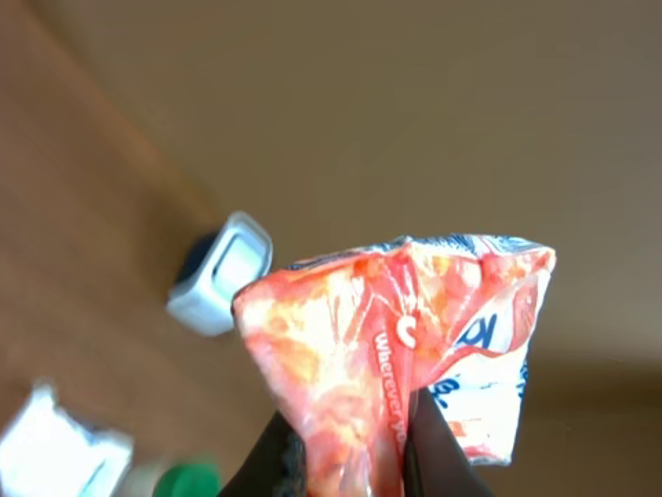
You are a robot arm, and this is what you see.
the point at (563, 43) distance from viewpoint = 43 cm.
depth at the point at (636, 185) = 52 cm.
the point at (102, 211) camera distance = 51 cm.
